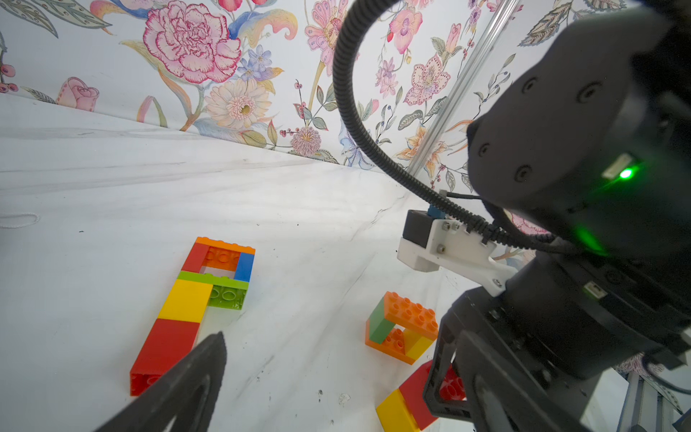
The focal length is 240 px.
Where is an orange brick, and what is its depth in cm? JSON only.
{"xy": [404, 312], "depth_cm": 26.4}
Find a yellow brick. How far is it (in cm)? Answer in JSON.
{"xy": [188, 297], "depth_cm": 21.1}
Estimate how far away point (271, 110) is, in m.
0.601
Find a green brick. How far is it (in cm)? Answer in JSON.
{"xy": [380, 324], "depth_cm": 26.7}
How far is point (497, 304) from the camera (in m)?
0.145
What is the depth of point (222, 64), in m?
0.501
